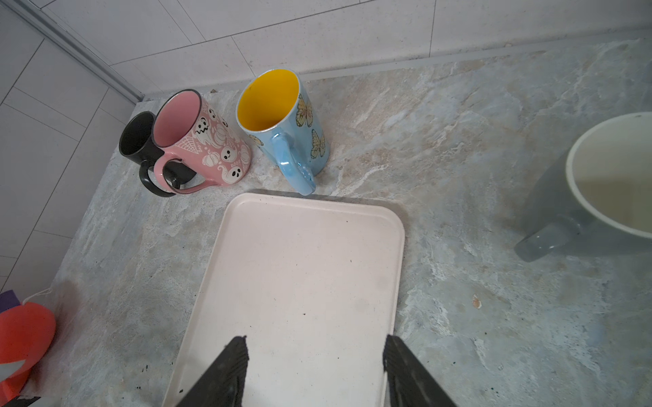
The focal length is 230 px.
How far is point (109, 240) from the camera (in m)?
0.47
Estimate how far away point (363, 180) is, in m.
0.32
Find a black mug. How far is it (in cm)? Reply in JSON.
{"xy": [148, 153], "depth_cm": 36.1}
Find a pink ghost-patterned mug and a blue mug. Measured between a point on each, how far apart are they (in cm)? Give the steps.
Pink ghost-patterned mug: at (191, 133), depth ≈ 29.0 cm
Blue mug: at (261, 117), depth ≈ 29.8 cm
Gap across the image ≈ 9.0 cm
Depth gap = 29.8 - 29.0 = 0.8 cm
Straight-line distance = √(gap across the image² + depth gap²) = √(9.0² + 0.8²) = 9.0 cm
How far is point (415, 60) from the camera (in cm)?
35.9
